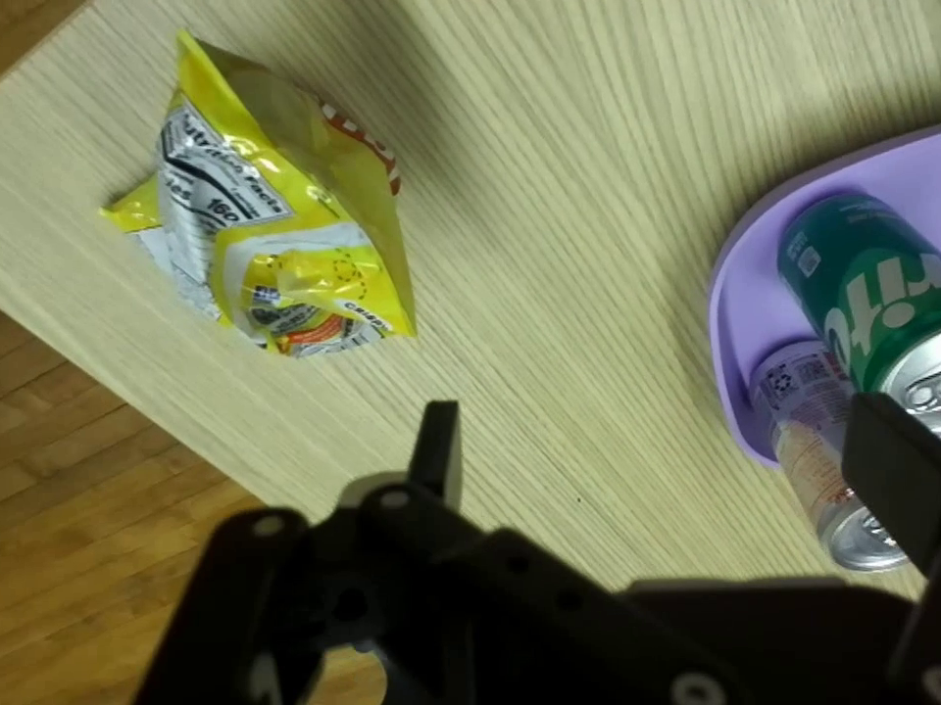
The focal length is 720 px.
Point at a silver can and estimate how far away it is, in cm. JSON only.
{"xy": [802, 388], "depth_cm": 35.0}
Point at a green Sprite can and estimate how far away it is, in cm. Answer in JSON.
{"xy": [924, 339], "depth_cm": 24.9}
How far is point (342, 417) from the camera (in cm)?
38.6
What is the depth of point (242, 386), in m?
0.370
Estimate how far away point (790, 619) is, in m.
0.092
